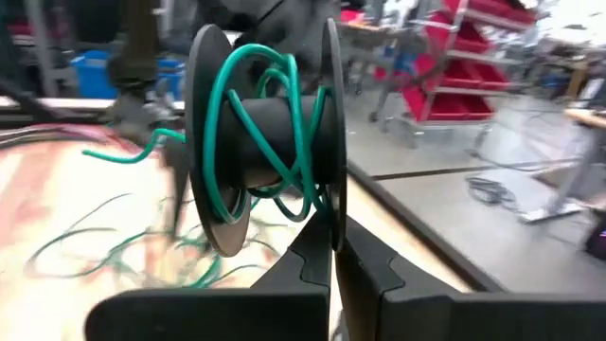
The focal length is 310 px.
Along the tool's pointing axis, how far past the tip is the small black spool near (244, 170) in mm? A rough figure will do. 6 millimeters.
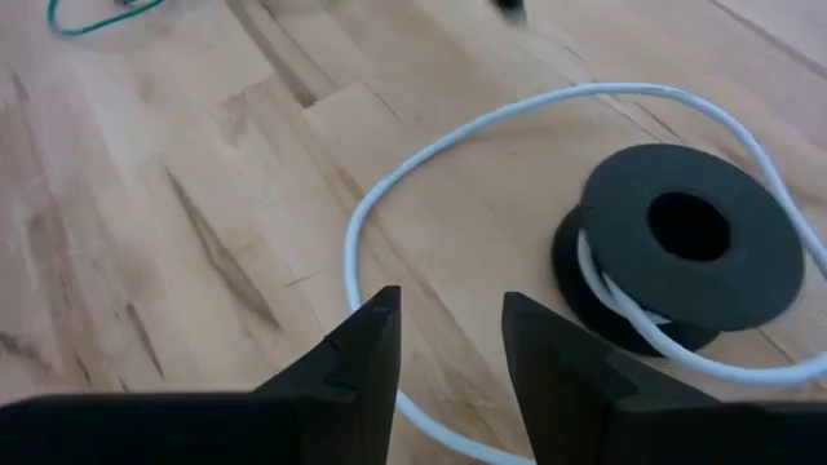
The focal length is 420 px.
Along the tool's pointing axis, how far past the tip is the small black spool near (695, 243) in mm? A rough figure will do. 34 millimeters.
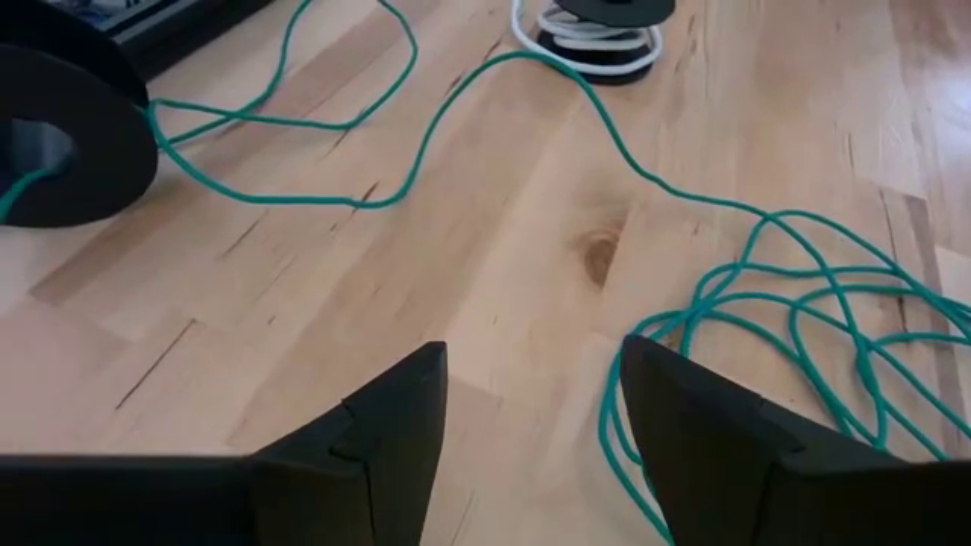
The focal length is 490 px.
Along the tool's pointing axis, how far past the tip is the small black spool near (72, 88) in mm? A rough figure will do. 57 millimeters.
